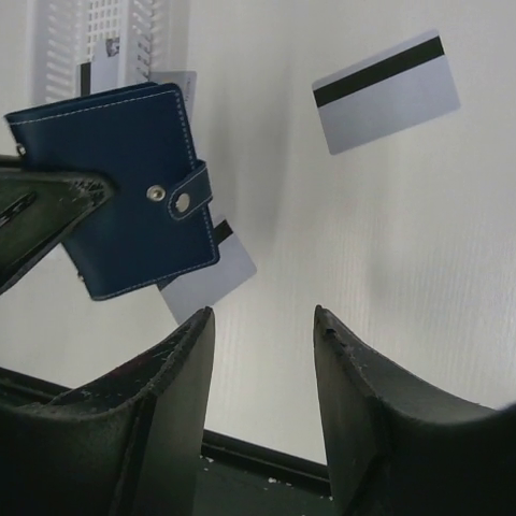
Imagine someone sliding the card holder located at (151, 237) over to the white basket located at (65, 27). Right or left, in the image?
Left.
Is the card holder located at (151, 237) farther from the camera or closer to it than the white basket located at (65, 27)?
Closer.
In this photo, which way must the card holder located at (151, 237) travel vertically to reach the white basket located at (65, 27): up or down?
Up.
